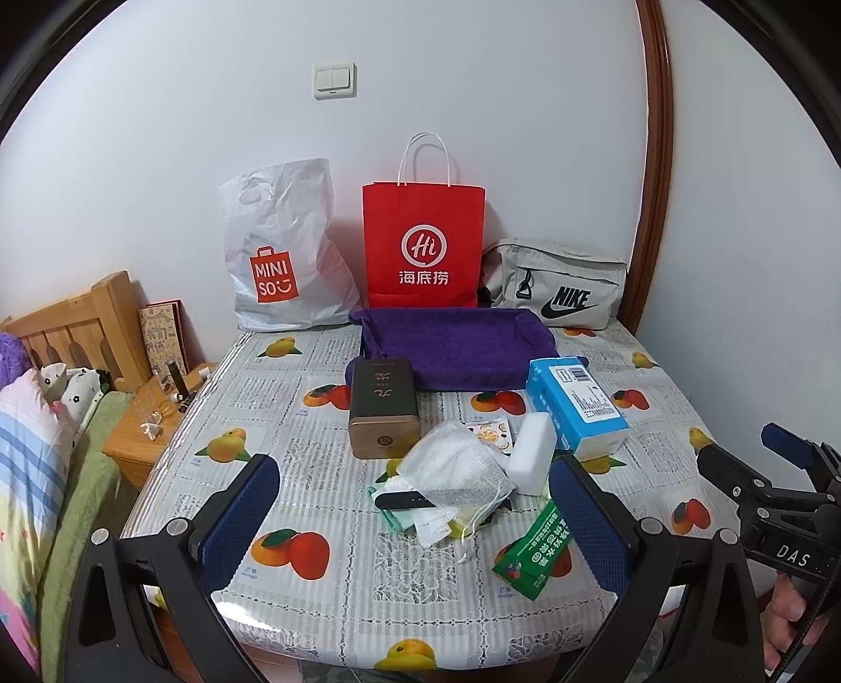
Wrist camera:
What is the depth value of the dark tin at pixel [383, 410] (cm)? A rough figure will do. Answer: Roughly 36 cm.
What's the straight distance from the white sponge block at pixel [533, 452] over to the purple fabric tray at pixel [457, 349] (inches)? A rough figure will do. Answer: The distance is about 12 in.
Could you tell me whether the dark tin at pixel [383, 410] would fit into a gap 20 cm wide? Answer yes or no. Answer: yes
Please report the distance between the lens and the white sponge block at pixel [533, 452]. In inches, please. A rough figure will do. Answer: It's about 12 in away.
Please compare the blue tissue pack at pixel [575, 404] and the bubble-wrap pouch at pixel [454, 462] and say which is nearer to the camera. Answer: The bubble-wrap pouch is the nearer one.
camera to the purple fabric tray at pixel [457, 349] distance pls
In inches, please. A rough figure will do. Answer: 22 in or so.
